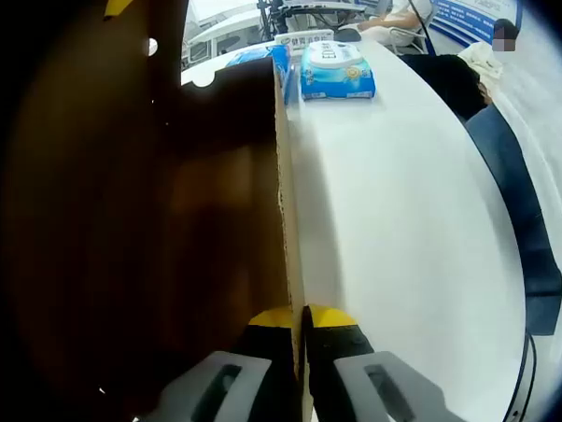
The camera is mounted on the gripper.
Measured from the camera, the point at (174, 256) is 17 cm away.
Weighing the point at (329, 127) against the point at (321, 272) for camera distance, the nearer is the point at (321, 272).
Seen from the camera, the point at (215, 158) lies at a depth of 22 cm.
Seen from the camera, the point at (192, 109) lies at a depth of 19 cm.
The camera sees the point at (167, 297) at a depth of 16 cm.
From where the picture was taken, the point at (147, 112) is about 17 cm away.
